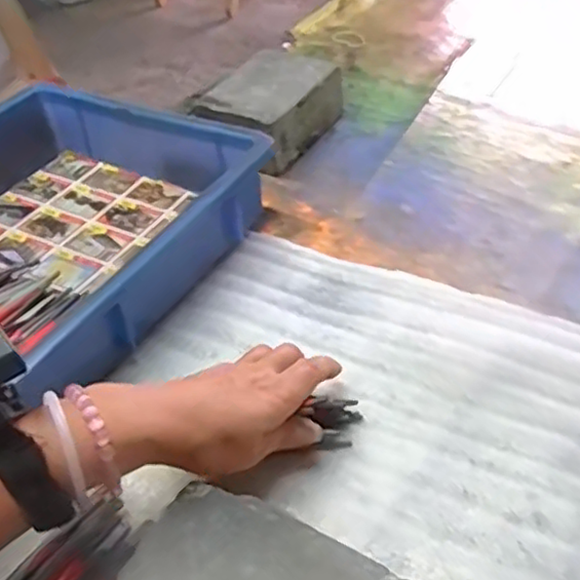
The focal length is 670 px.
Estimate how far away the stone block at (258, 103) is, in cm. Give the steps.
Edge pixels: (185, 106), (341, 77)
Physical size ≈ 16.8 cm
Size in the image = √((341 - 185)² + (106 - 77)²) = 159 px
Distance from the camera = focal length × physical size / size in the image = 670 × 16.8 / 159 = 70.8 cm
